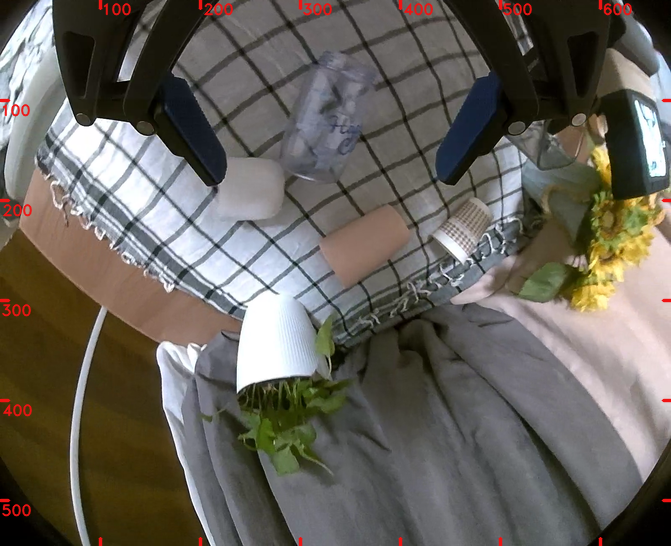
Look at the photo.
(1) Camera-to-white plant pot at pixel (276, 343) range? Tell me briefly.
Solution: Roughly 0.321 meters.
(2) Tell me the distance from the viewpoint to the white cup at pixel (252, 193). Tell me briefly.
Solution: Roughly 0.231 meters from the viewpoint.
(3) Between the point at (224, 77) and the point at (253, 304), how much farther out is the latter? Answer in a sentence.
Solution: Depth difference is 0.203 meters.
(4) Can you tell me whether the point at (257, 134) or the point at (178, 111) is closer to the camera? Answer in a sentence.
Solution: The point at (178, 111) is closest.
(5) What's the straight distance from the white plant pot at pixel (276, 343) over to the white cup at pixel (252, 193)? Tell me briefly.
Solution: Approximately 0.196 meters.
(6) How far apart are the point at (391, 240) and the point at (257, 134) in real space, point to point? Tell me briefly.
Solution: Around 0.200 meters, point to point.
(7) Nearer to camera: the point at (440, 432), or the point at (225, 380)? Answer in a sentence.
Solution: It looks like the point at (440, 432) is nearer.
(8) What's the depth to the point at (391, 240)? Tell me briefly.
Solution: 0.312 meters or so.
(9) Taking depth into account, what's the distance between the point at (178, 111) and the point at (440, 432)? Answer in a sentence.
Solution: That's roughly 0.446 meters.
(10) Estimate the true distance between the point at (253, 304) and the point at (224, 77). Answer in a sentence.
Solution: The distance is about 0.327 meters.
